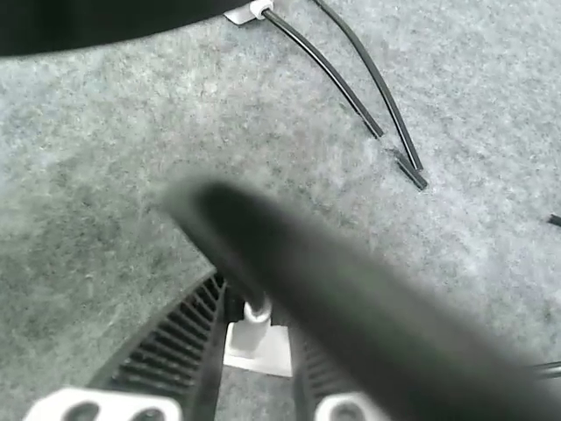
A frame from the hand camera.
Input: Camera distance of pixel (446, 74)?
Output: 9 inches
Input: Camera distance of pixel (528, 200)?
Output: 8 inches
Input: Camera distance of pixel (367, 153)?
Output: 8 inches
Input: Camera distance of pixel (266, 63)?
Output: 9 inches
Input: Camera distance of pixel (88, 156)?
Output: 7 inches
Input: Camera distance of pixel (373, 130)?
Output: 8 inches
